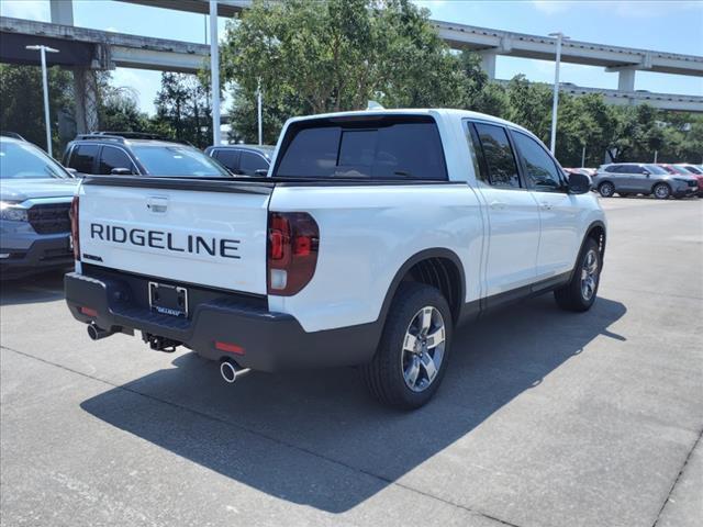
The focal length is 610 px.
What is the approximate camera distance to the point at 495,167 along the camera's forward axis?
4965 mm

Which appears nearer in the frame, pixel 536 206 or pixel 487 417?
pixel 487 417

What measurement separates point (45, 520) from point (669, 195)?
1316 inches

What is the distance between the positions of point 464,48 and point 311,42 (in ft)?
143

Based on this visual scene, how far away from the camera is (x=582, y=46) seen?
6825cm

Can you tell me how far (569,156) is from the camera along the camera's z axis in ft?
194

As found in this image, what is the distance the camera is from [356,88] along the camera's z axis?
72.4ft

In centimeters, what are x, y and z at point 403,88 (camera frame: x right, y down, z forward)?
(187, -627, 2195)

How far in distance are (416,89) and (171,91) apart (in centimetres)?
3583

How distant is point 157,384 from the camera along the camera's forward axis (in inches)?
180

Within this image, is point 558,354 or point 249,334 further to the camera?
point 558,354

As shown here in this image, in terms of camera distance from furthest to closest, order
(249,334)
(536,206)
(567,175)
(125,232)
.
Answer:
(567,175), (536,206), (125,232), (249,334)

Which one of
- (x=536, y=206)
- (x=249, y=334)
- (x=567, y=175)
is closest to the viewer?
(x=249, y=334)

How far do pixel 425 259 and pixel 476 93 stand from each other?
4252 cm

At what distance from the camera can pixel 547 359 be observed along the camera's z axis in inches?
203

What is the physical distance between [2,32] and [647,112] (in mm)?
52643

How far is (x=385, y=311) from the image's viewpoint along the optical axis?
142 inches

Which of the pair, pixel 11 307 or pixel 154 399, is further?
pixel 11 307

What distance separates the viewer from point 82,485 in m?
3.17

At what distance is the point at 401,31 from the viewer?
70.0 ft

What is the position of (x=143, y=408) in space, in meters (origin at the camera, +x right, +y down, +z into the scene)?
(-1.40, 0.98, 4.13)

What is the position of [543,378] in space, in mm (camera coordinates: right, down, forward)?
(1475, 883, 4719)

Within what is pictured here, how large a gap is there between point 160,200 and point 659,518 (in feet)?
10.2
